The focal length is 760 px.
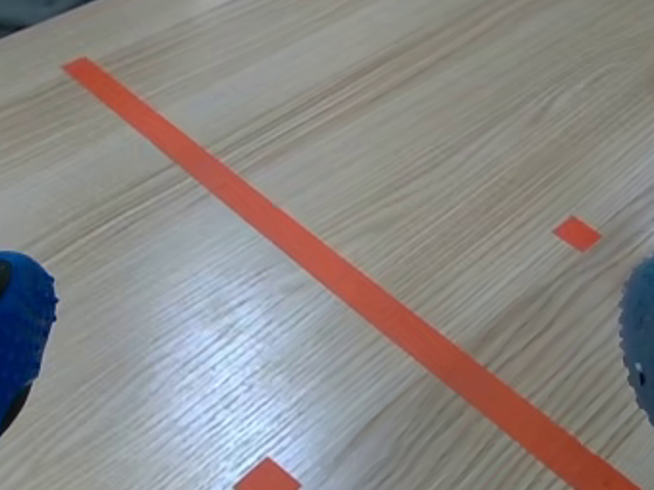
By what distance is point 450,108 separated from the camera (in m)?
0.49

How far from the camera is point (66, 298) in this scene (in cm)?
37.3

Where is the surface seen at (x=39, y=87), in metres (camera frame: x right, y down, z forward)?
(-0.190, -0.104, 0.494)

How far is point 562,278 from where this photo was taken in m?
0.39

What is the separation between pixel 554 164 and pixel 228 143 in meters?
0.19

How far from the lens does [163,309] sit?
369mm

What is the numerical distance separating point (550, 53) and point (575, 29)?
0.04 meters

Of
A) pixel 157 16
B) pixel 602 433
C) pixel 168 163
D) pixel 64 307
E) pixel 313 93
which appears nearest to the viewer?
pixel 602 433

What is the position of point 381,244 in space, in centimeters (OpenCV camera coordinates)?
(2.8, 0.0, 40.4)

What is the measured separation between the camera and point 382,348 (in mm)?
357

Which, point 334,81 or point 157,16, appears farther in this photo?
point 157,16

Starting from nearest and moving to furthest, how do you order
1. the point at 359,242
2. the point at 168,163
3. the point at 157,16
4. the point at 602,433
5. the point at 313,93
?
the point at 602,433 < the point at 359,242 < the point at 168,163 < the point at 313,93 < the point at 157,16

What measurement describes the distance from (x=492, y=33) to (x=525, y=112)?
0.09m

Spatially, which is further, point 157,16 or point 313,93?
point 157,16

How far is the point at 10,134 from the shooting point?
46.1cm

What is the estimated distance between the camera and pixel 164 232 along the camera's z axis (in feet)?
1.33

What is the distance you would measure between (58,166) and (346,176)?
6.64 inches

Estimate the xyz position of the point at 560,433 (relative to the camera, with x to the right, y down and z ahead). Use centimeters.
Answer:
(9.9, 8.0, 32.9)

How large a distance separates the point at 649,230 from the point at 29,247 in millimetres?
329

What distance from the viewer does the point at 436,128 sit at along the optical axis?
1.549 ft

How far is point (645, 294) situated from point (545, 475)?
0.757ft

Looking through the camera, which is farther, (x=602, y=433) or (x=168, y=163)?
(x=168, y=163)

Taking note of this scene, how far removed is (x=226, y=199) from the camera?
16.73 inches
